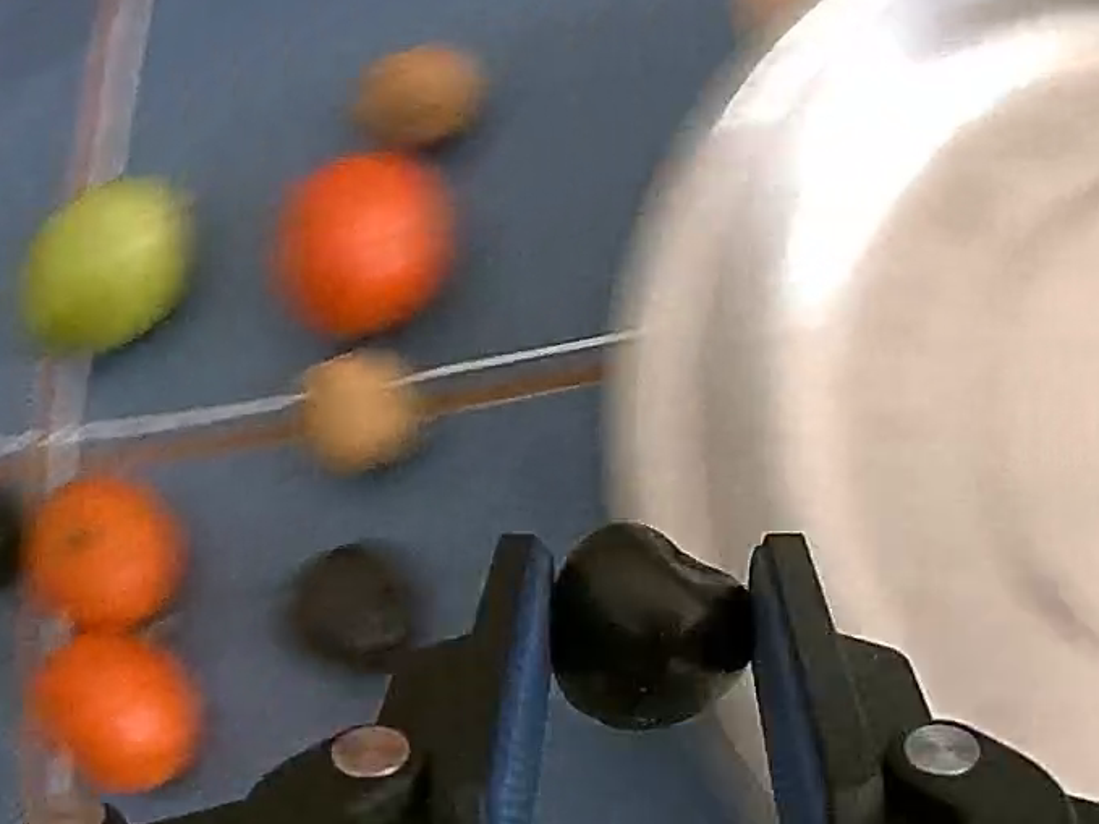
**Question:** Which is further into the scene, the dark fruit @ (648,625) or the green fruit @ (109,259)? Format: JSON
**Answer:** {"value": "green fruit"}

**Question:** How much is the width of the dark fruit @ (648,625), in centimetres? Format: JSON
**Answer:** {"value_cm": 2.4}

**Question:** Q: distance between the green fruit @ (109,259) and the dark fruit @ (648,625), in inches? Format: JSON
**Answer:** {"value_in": 6.5}

